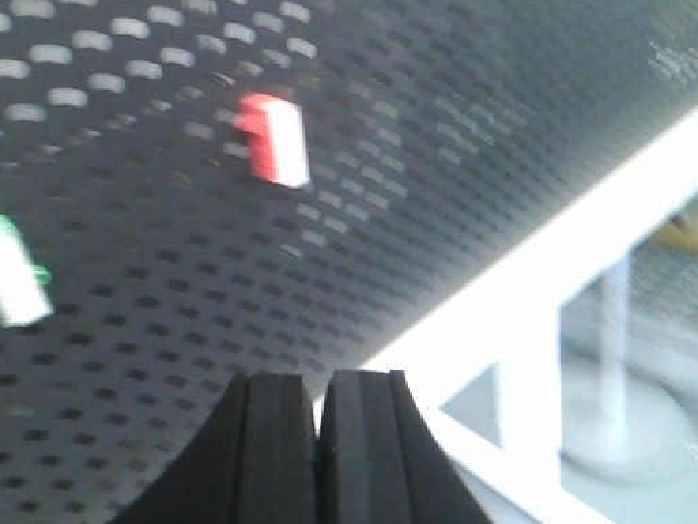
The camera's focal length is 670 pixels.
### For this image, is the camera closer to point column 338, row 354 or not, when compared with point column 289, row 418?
No.

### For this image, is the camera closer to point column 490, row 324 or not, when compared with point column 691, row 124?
Yes.

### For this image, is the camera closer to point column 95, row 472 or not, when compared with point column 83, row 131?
No.

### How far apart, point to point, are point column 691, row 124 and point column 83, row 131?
Approx. 0.536 metres.

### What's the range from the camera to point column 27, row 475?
Approx. 0.282 metres.

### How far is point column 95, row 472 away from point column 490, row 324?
Approx. 0.267 metres.

